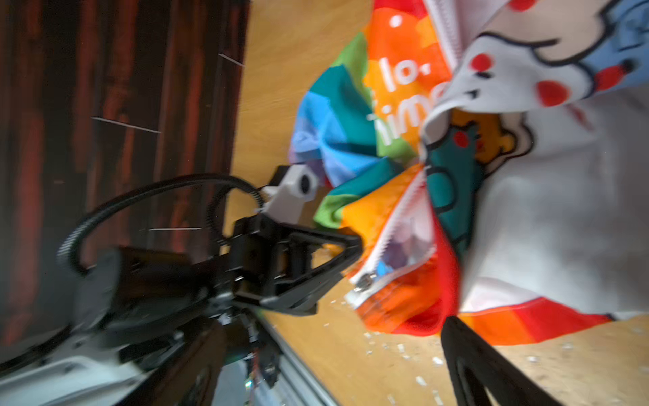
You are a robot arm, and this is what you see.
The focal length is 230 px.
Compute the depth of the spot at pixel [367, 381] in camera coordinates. 263mm
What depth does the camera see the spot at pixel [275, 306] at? 186mm
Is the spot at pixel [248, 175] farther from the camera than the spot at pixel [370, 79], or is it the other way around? the spot at pixel [248, 175]
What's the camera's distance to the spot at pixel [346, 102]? 224mm
